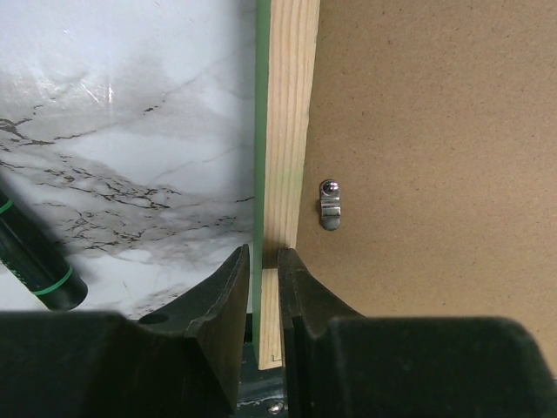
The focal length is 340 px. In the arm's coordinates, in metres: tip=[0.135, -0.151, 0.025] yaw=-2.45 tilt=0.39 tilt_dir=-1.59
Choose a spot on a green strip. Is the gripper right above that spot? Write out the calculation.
Green strip: pixel (63, 280)
Going straight down, the gripper lands at: (266, 256)
Offset right in the image ≈ -0.083 m
Offset up in the image ≈ 0.000 m
Image right, in the arm's axes = (cos(yaw), sin(yaw)) = (cos(-2.45), sin(-2.45)) = (-0.770, -0.638)
Image up, in the arm's axes = (-sin(yaw), cos(yaw)) = (0.638, -0.770)
Move = offset right * image right + offset up * image up = -0.083 * (-0.770, -0.638) + 0.000 * (0.638, -0.770) = (0.064, 0.053) m
Goal = tip + move = (0.135, -0.151) + (0.064, 0.053) = (0.199, -0.098) m
Length of the move = sqrt(0.064^2 + 0.053^2) = 0.083 m
Lined up (within 0.02 m)? 0.083 >= 0.02, so no
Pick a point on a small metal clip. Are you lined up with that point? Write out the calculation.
Small metal clip: pixel (329, 191)
Going straight down, the gripper lands at: (266, 256)
Offset right in the image ≈ 0.032 m
Offset up in the image ≈ 0.020 m
Image right, in the arm's axes = (cos(yaw), sin(yaw)) = (cos(-2.45), sin(-2.45)) = (-0.770, -0.638)
Image up, in the arm's axes = (-sin(yaw), cos(yaw)) = (0.638, -0.770)
Move = offset right * image right + offset up * image up = 0.032 * (-0.770, -0.638) + 0.020 * (0.638, -0.770) = (-0.012, -0.036) m
Goal = tip + move = (0.135, -0.151) + (-0.012, -0.036) = (0.123, -0.187) m
Length of the move = sqrt((-0.012)^2 + (-0.036)^2) = 0.038 m
Lined up (within 0.02 m)? 0.038 >= 0.02, so no
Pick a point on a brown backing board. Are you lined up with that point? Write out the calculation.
Brown backing board: pixel (433, 108)
Going straight down, the gripper lands at: (266, 256)
Offset right in the image ≈ 0.081 m
Offset up in the image ≈ 0.054 m
Image right, in the arm's axes = (cos(yaw), sin(yaw)) = (cos(-2.45), sin(-2.45)) = (-0.770, -0.638)
Image up, in the arm's axes = (-sin(yaw), cos(yaw)) = (0.638, -0.770)
Move = offset right * image right + offset up * image up = 0.081 * (-0.770, -0.638) + 0.054 * (0.638, -0.770) = (-0.028, -0.093) m
Goal = tip + move = (0.135, -0.151) + (-0.028, -0.093) = (0.107, -0.244) m
Length of the move = sqrt((-0.028)^2 + (-0.093)^2) = 0.097 m
Lined up (within 0.02 m)? 0.097 >= 0.02, so no
